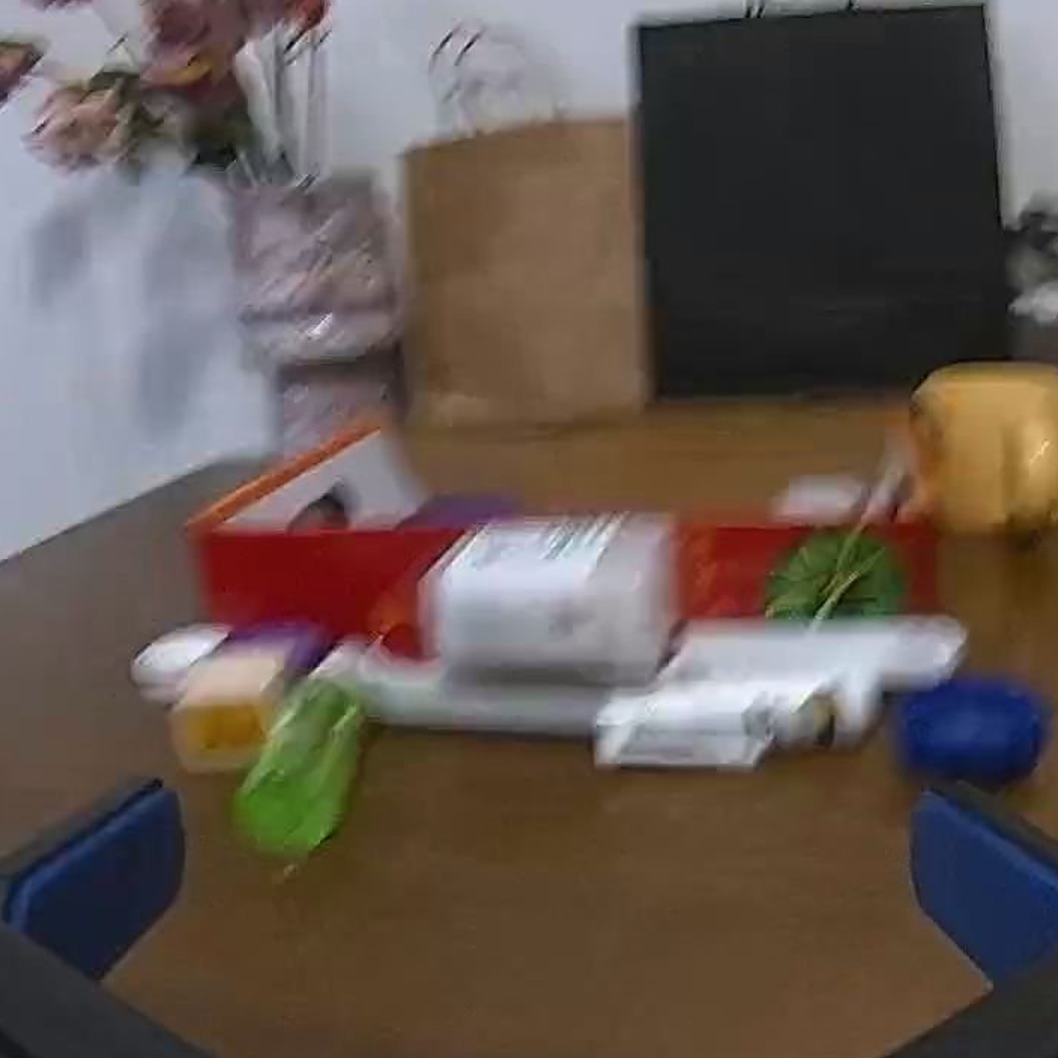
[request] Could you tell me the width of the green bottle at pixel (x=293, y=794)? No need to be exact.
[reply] Around 0.03 meters, I'd say.
